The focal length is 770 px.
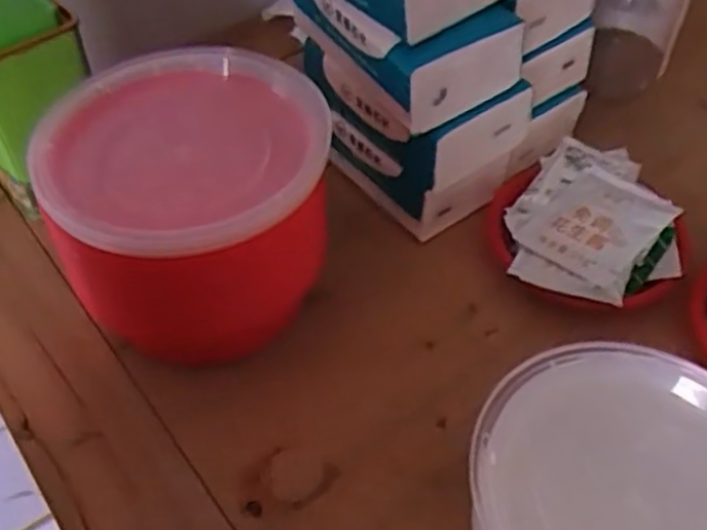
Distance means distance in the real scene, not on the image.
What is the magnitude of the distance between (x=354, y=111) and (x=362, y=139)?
0.028 m

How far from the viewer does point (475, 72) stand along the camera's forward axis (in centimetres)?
50.0

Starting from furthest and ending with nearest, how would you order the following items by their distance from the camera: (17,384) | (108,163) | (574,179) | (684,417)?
(574,179) > (17,384) > (108,163) > (684,417)

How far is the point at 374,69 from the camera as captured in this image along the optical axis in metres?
0.512

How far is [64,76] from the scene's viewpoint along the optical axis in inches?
22.22

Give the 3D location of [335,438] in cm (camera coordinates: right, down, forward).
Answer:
(-1.1, 10.9, 48.4)

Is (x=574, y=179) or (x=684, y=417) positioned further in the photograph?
(x=574, y=179)

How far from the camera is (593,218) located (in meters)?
0.557

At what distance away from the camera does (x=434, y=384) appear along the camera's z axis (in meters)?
0.512

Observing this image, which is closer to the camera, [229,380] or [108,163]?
[108,163]

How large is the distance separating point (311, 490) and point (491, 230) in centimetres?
24.4

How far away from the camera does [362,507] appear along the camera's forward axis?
44.9 cm

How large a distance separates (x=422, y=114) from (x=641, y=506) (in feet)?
0.873

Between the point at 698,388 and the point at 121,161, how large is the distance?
361 millimetres

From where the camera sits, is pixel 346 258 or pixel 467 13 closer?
pixel 467 13

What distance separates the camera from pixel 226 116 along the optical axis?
1.629 feet

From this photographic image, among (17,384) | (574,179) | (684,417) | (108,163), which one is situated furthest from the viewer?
(574,179)

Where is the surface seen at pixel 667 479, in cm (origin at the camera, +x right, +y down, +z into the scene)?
(16.1, 11.0, 39.7)

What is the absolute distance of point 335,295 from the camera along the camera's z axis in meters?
0.573

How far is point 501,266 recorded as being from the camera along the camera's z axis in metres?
0.561

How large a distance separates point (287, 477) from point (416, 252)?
21.0 cm

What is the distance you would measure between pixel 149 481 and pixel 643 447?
0.284 m

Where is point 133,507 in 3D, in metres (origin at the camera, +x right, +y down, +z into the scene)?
(-0.130, 0.143, 0.453)
